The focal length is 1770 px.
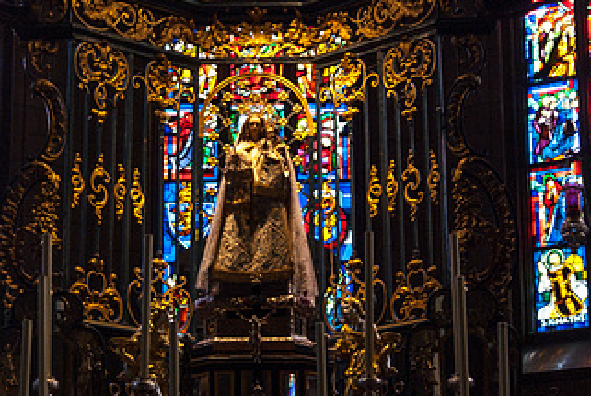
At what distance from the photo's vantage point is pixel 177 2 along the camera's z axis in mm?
12006

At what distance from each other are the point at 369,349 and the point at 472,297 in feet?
6.70

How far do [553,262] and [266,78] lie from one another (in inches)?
199

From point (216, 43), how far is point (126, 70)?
0.75m

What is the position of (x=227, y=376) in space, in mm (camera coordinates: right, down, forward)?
(-398, 1043, 10351)

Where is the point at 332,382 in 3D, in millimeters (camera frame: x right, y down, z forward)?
(224, 1121, 10799)

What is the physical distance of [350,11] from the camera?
1203cm

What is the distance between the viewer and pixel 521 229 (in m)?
16.4

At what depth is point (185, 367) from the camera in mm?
10573

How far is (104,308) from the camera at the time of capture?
36.7ft

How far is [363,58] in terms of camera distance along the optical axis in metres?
11.9

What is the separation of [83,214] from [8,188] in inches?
20.7

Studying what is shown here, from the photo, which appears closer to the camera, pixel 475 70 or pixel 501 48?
pixel 475 70

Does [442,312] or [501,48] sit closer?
[442,312]

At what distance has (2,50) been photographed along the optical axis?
16621 mm

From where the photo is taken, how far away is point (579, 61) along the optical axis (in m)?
16.6

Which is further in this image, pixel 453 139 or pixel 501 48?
pixel 501 48

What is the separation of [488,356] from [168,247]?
10.0 ft

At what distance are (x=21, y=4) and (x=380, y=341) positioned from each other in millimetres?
3281

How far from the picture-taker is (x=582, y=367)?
50.2 ft

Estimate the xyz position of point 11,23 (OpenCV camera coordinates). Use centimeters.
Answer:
(-189, -117, 1177)
